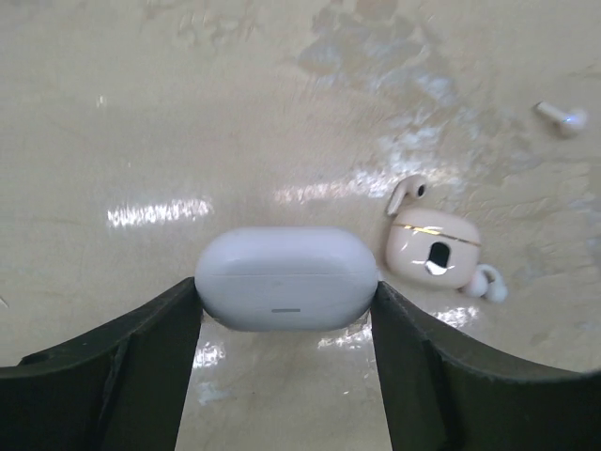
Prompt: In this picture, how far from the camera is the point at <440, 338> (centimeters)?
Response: Around 8.6 cm.

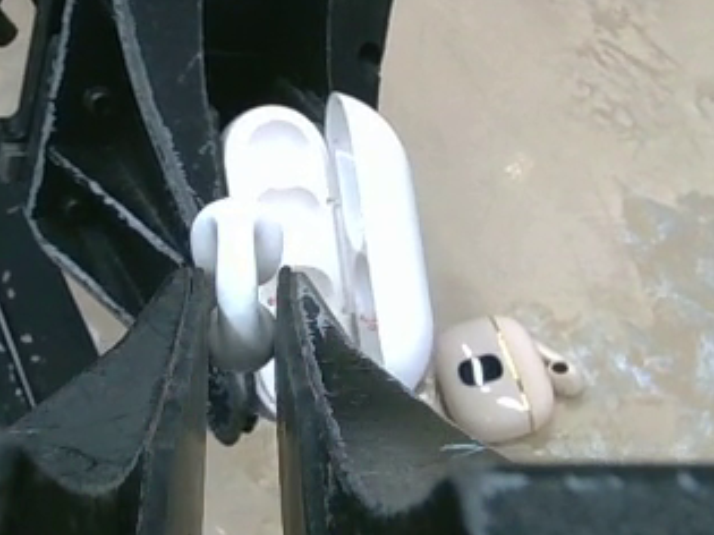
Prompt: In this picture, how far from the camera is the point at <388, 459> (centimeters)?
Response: Around 7.6 cm.

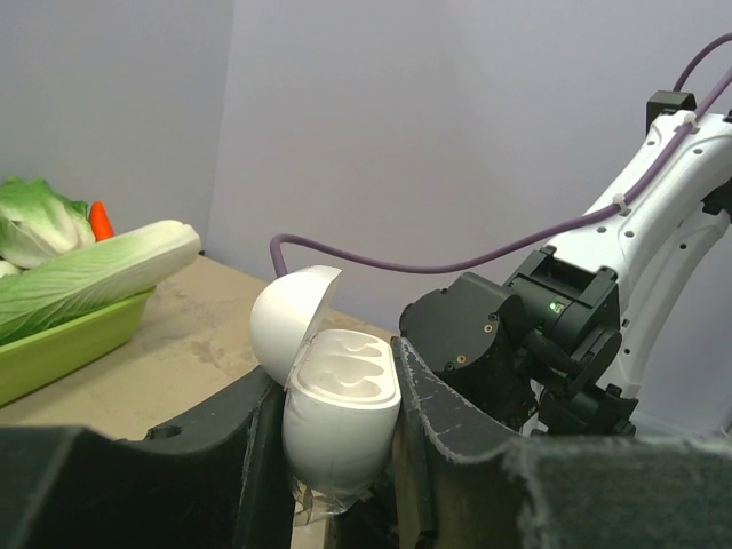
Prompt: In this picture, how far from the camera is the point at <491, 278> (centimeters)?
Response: Around 77.2 cm.

